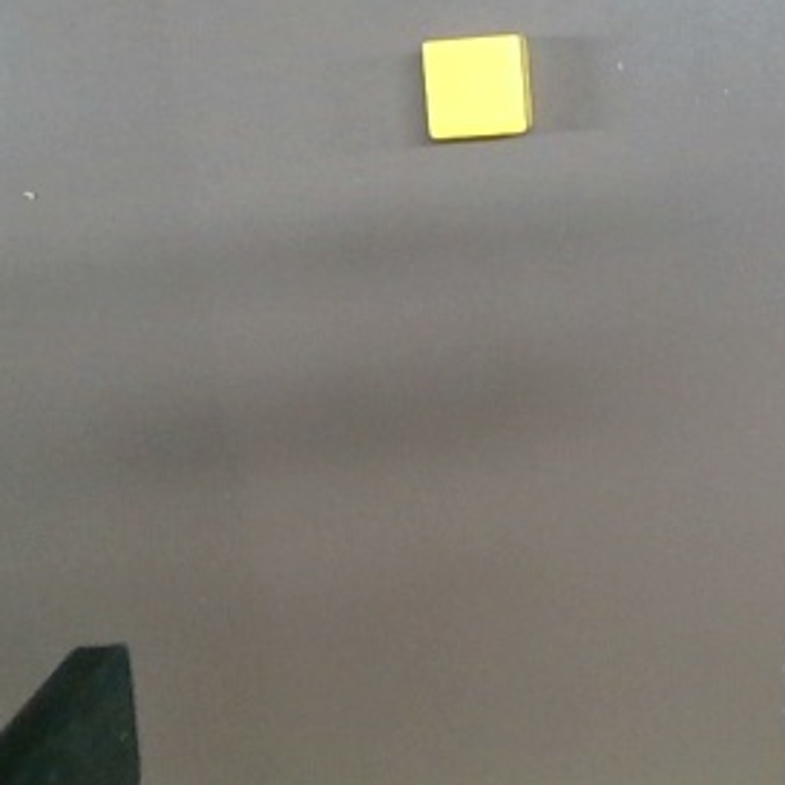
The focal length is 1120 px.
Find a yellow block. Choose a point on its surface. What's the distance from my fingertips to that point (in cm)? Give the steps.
Where the fingertips would meet: pixel (463, 659), depth ≈ 16.4 cm
Yellow block: pixel (475, 76), depth ≈ 58.5 cm
Forward = object depth − fingertip depth = 58.5 − 16.4 = 42.1 cm
Right of the fingertips ≈ -2.1 cm
Down from the fingertips ≈ -15.3 cm
Straight-line distance = √(forward² + right² + down²) = √(42.1² + (-2.1)² + (-15.3)²) = 44.8 cm
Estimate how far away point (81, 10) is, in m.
0.63
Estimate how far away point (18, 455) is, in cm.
68.1
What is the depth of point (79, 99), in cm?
63.7
